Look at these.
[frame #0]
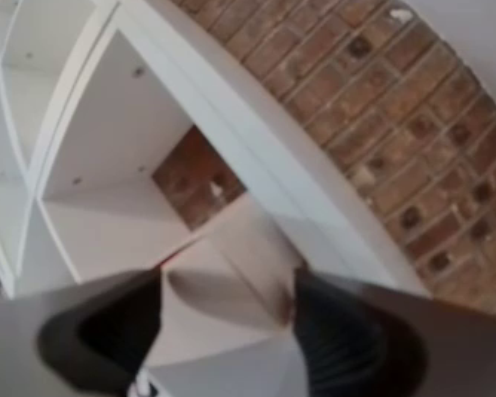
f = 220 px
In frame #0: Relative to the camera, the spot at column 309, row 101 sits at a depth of 372 millimetres.
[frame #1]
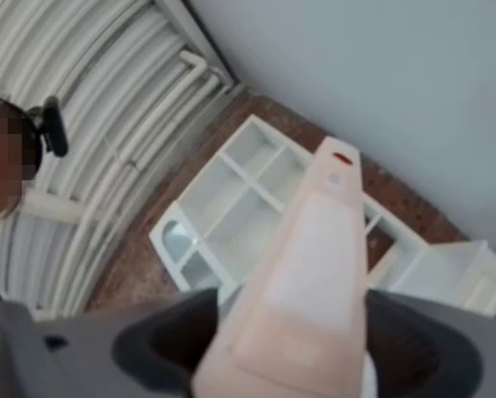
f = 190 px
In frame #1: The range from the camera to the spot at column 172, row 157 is 1680 millimetres.
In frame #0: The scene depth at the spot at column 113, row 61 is 148 millimetres.
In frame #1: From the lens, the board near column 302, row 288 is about 85 millimetres away.
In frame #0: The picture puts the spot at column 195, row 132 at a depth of 461 millimetres.
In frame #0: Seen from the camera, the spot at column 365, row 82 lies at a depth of 333 millimetres.
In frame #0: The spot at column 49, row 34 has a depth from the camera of 268 millimetres.
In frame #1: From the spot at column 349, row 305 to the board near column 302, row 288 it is 24 millimetres.
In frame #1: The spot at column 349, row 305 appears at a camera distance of 76 millimetres.
